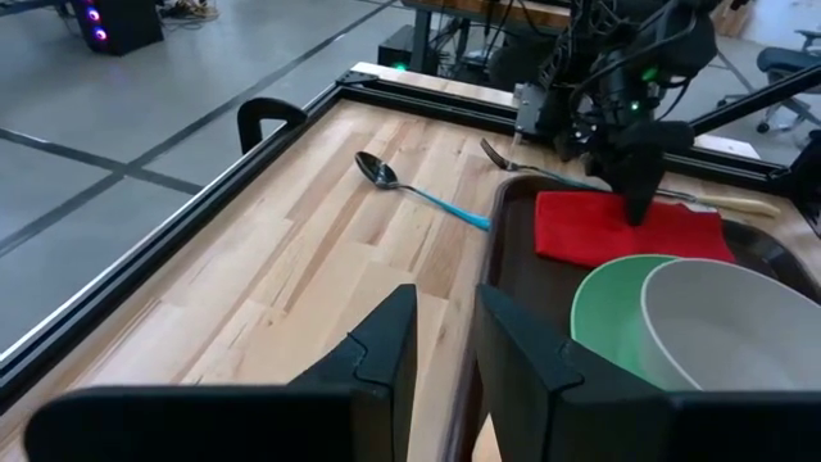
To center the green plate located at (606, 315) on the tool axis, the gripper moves 17.1 cm to the right and 15.0 cm down.
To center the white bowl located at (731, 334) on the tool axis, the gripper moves 28.5 cm to the right and 16.2 cm down.
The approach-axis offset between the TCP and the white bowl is 23.3 cm.
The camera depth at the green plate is 39.2 cm.
